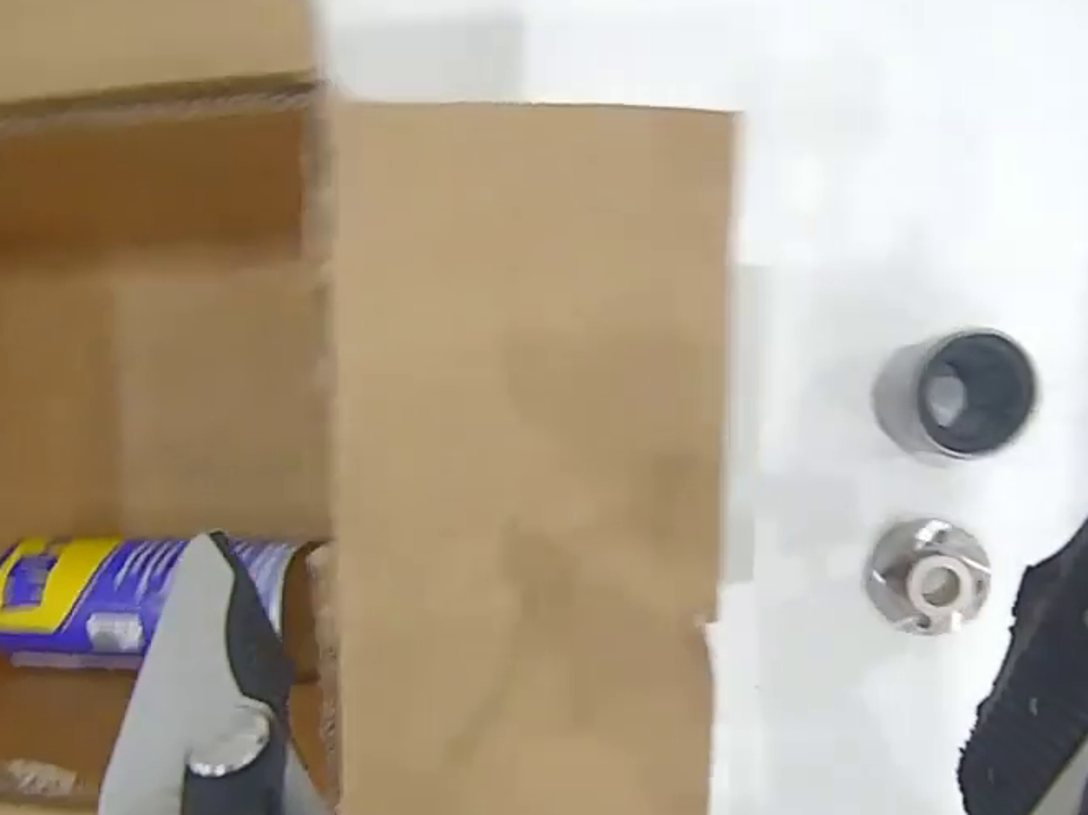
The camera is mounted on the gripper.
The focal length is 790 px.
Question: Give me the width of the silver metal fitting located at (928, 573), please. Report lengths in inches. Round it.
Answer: 2 inches

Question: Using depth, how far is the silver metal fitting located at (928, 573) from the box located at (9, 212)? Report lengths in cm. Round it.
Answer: 45 centimetres

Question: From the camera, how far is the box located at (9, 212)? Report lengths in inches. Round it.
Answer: 13 inches

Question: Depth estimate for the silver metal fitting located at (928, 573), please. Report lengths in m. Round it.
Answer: 0.37 metres

